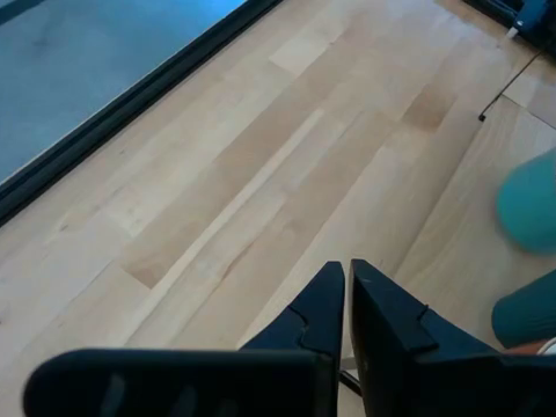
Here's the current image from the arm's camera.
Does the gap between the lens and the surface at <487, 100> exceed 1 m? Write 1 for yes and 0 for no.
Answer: 0
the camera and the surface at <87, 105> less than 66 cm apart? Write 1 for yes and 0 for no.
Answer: 0
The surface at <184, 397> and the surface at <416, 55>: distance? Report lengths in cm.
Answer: Close to 60.3 cm.
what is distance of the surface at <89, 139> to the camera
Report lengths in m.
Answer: Roughly 0.410 m from the viewpoint.
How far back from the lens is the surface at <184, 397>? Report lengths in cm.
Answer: Depth: 3.6 cm.
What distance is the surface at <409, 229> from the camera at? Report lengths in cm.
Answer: Its depth is about 41.8 cm.
